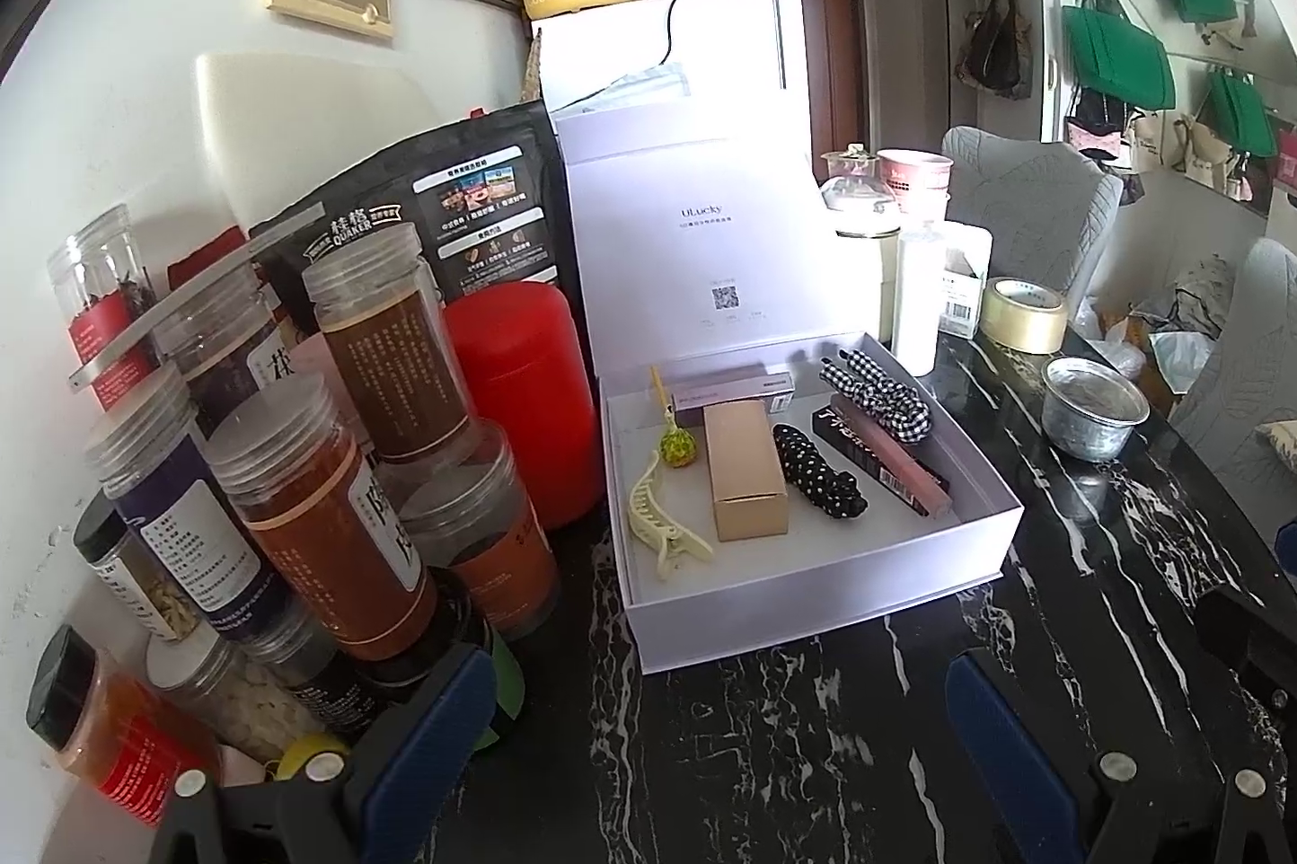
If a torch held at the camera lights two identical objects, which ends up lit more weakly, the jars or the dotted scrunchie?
The dotted scrunchie
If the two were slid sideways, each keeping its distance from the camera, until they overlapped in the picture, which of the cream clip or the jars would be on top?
The jars
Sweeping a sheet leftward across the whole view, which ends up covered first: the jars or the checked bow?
The checked bow
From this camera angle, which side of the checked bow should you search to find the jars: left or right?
Left
